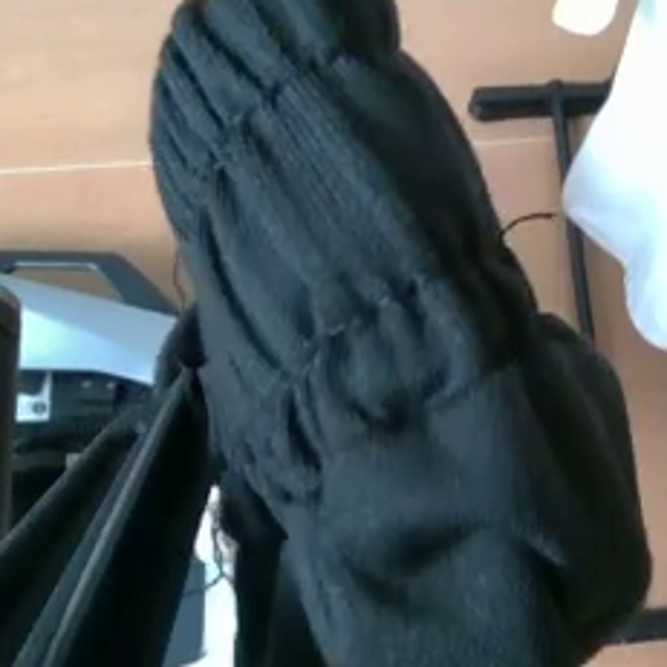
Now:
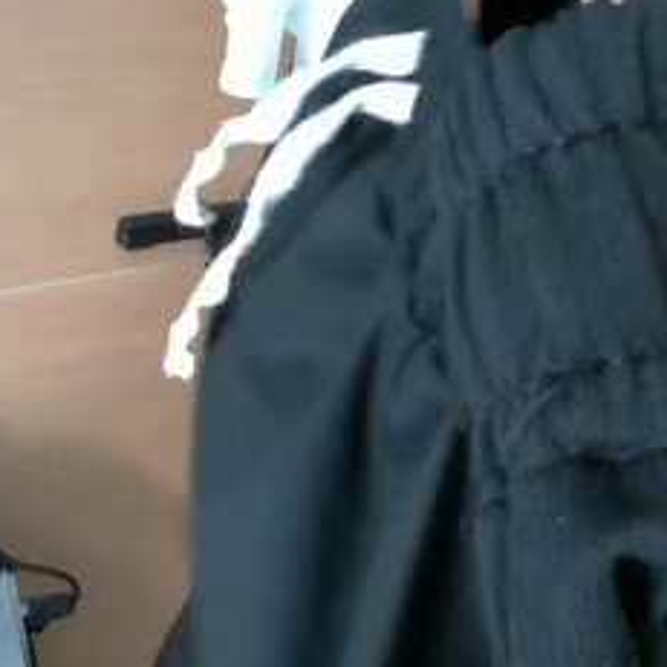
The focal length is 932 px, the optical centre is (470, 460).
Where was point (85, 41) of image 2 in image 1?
out of view
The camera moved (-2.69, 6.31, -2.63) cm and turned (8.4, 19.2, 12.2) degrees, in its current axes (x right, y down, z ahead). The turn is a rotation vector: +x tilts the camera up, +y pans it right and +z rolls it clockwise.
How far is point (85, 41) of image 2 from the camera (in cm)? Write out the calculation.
Match in image 1: out of view, so can't triangulate
Estimated depth ≈ 140.5 cm
